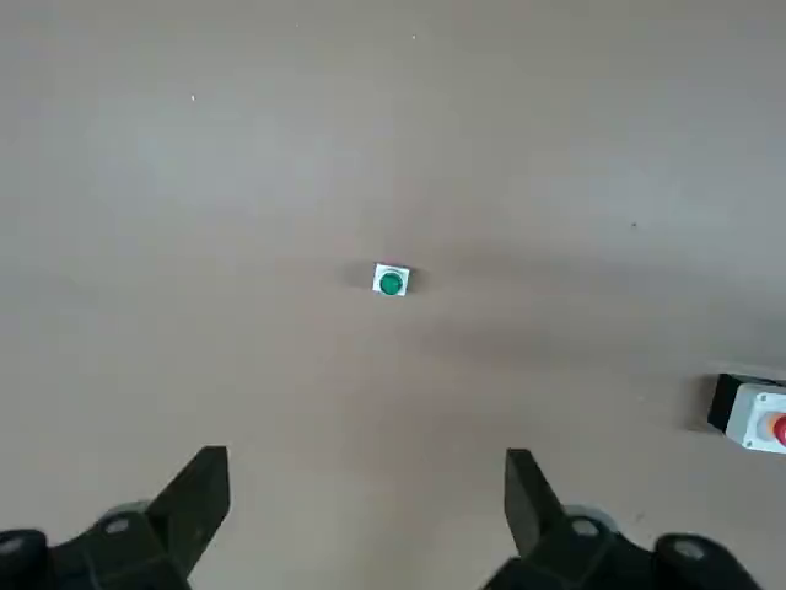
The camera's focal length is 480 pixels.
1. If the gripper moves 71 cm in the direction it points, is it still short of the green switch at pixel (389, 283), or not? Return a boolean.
false
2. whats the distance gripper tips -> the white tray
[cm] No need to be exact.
I can't tell, because I don't see any white tray.
